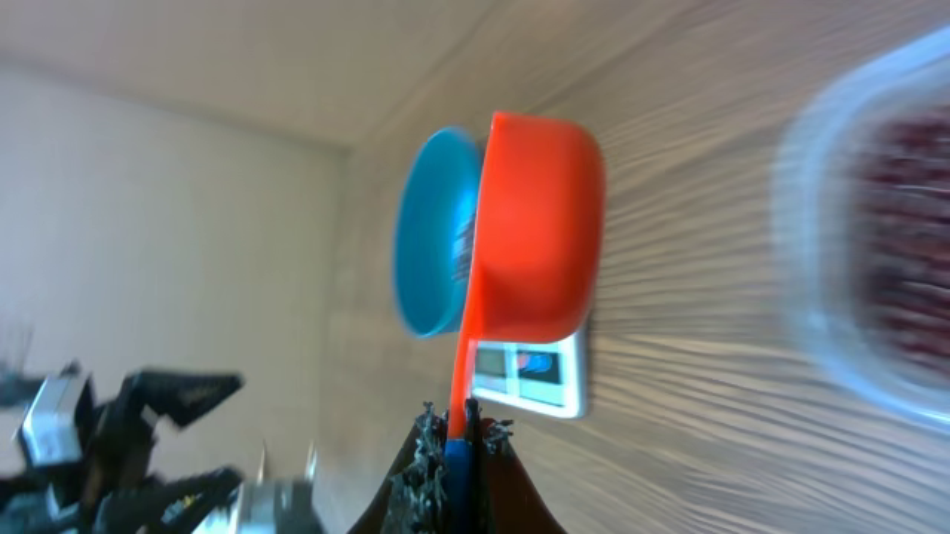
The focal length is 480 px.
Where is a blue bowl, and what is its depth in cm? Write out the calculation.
Location: (440, 195)
Edges: (396, 227), (465, 235)
Size in the image = sqrt((465 - 396)**2 + (235 - 227)**2) = 69 px
Physical size ~ 6.7 cm
Depth = focal length * physical size / size in the image = 480 * 6.7 / 69 = 46.6 cm
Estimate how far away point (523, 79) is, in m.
0.488
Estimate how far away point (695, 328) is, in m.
0.282
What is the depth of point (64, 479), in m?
0.326
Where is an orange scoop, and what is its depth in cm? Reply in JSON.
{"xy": [539, 214], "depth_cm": 11.0}
